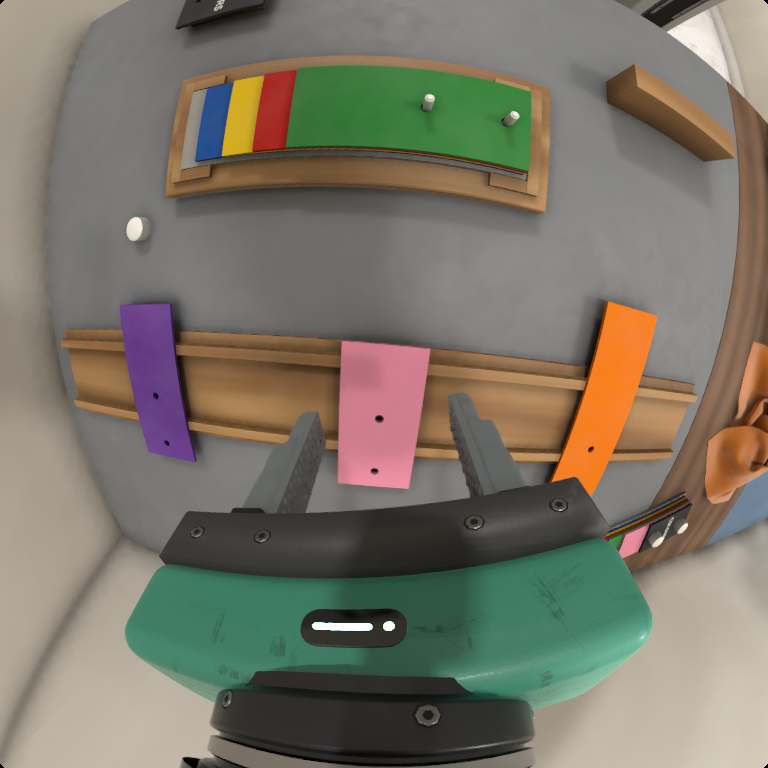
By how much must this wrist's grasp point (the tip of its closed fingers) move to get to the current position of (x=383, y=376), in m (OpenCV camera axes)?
(-0.001, -0.023, 0.043)

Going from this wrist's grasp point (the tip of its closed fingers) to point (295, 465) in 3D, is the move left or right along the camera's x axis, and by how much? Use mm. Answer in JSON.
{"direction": "left", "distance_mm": 35}

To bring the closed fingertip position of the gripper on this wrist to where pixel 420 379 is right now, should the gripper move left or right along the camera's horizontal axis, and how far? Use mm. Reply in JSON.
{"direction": "right", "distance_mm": 23}

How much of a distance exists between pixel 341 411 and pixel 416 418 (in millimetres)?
51

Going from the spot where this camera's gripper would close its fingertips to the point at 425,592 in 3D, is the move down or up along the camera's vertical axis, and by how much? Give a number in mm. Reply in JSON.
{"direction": "down", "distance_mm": 20}

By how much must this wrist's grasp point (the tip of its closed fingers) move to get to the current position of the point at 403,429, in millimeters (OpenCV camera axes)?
(13, 13, 58)

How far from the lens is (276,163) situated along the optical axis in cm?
15.6

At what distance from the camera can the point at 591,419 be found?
0.712ft

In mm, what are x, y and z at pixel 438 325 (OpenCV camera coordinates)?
(36, -38, 208)

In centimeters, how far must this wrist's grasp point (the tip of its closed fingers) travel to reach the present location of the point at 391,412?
5.3

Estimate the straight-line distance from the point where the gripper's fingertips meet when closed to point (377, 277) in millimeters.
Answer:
91

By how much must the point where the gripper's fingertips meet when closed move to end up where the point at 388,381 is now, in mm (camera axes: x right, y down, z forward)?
(2, -20, 44)

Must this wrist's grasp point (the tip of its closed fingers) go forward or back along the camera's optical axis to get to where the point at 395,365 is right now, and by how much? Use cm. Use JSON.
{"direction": "forward", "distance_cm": 4.0}

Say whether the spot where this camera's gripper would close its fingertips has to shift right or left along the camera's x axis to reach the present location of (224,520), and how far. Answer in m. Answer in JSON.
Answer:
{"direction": "left", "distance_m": 0.044}

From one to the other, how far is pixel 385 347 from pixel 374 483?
10.7 centimetres

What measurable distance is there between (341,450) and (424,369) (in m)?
0.08

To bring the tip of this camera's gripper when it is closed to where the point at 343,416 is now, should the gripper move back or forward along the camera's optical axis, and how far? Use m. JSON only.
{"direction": "forward", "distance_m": 0.055}

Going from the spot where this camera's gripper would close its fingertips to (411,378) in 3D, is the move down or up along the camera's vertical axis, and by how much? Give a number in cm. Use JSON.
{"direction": "up", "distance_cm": 2.2}

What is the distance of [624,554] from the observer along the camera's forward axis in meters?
0.28

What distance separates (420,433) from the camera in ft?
0.77
